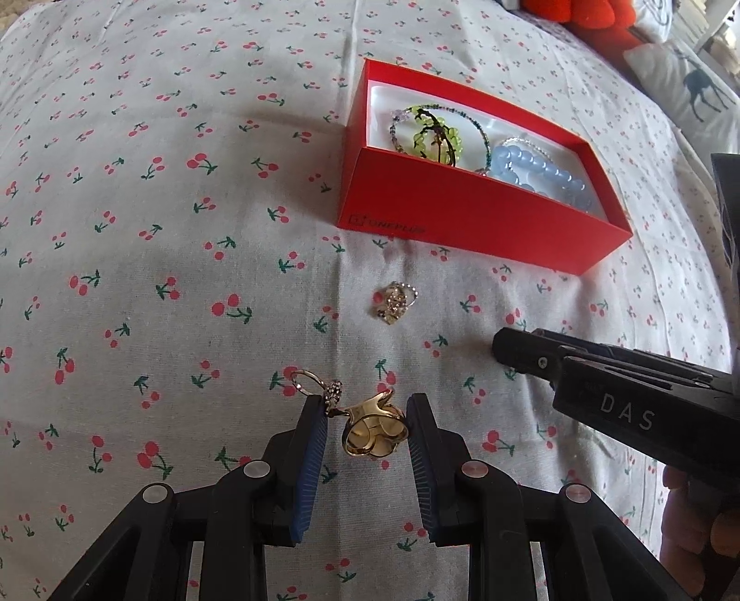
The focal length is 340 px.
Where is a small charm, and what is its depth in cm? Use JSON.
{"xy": [393, 303], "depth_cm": 16.7}
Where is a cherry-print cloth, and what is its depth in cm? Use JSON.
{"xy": [194, 222], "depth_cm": 14.9}
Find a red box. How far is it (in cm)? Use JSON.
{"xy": [463, 208], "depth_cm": 16.0}
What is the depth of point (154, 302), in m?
0.134
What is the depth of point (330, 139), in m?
0.196
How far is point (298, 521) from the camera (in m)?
0.065
